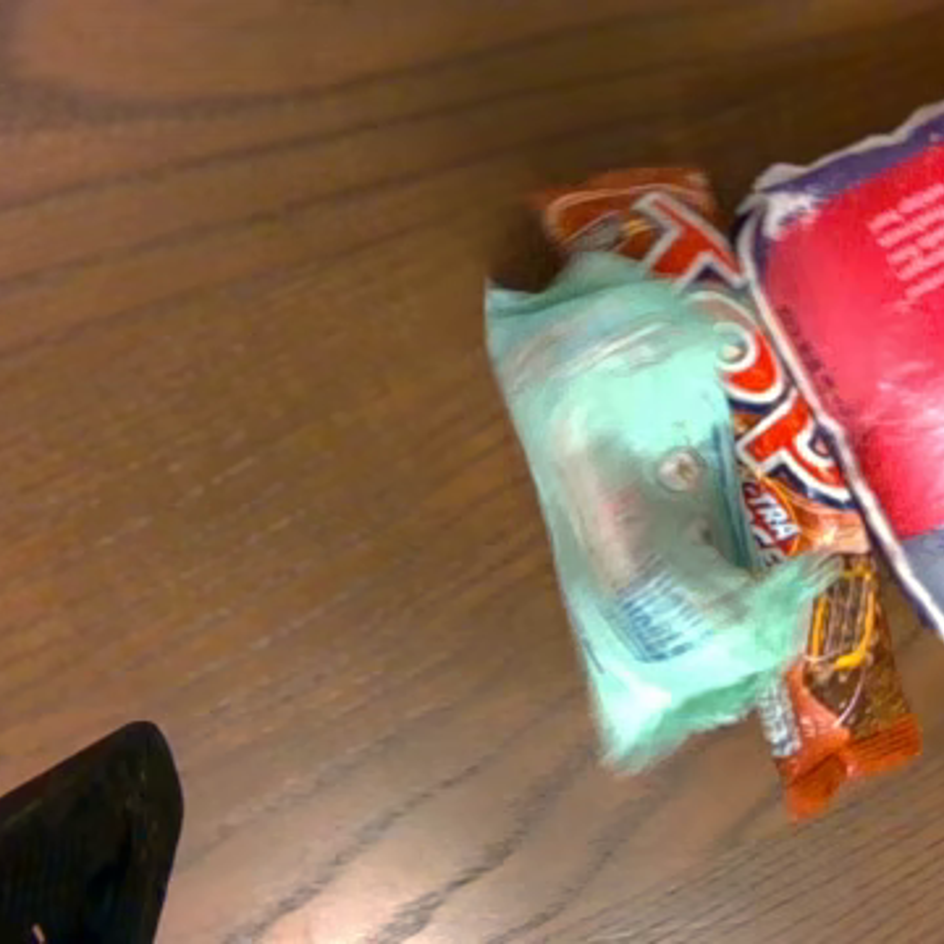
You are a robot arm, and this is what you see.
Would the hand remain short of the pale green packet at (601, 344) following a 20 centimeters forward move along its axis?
No
